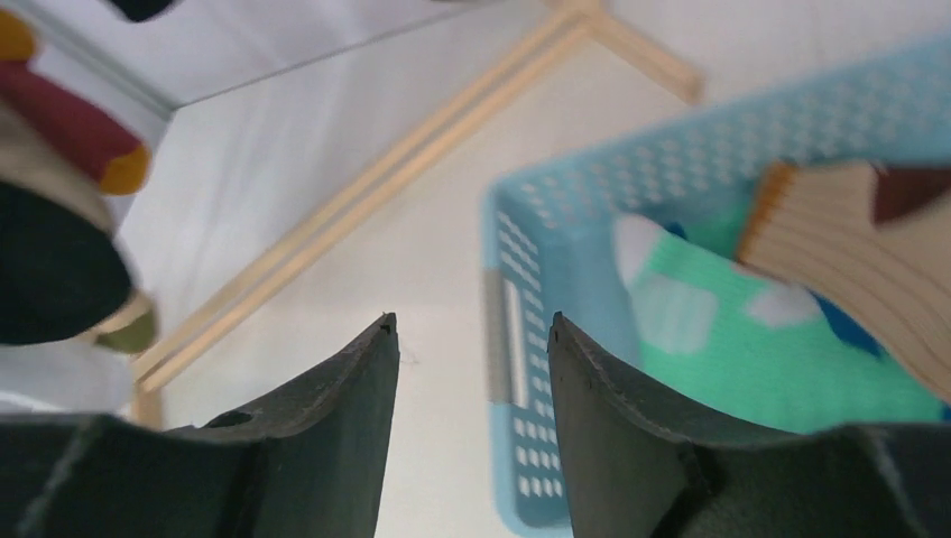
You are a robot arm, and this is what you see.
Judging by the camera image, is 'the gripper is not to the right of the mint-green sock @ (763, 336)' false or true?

true

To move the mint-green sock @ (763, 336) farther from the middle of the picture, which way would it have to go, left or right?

right

